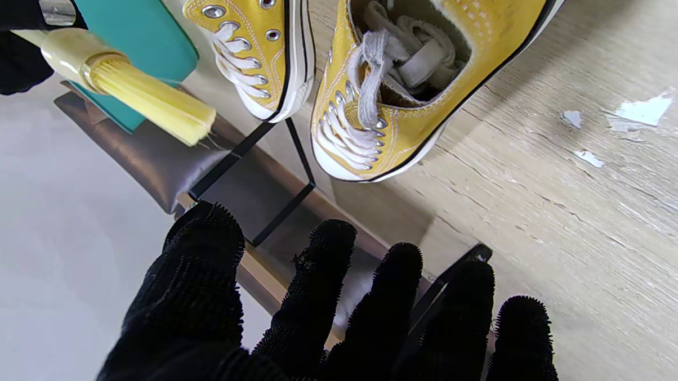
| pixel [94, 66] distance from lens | 0.171 m |
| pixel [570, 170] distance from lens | 0.157 m |
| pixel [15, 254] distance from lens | 0.506 m |
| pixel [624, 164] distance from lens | 0.135 m |
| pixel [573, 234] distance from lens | 0.187 m |
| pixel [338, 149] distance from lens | 0.208 m |
